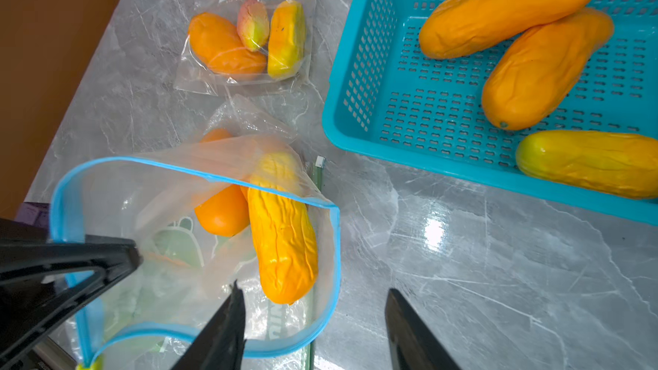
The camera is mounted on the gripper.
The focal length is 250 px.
Please estimate how far the teal basket @ <357, 66> lies ahead of the gripper tips along its pointing axis.
1) 0.233 metres 2) 1.972 metres 3) 0.474 metres 4) 0.967 metres
-> 1
What direction, left or right, puts the gripper in line with the mango @ <282, 235>?
1) left 2) right
-> 1
For a straight-on approach to the teal basket @ <357, 66>, what lateral and vertical repositioning does the gripper need first?
1) right: 0.044 metres / up: 0.048 metres 2) right: 0.044 metres / down: 0.048 metres 3) left: 0.044 metres / down: 0.048 metres 4) left: 0.044 metres / up: 0.048 metres
-> 1
How far ahead of the fingertips, along the gripper's axis, is the mango @ <282, 235>?
1) 0.018 metres 2) 0.053 metres 3) 0.091 metres 4) 0.031 metres
-> 3
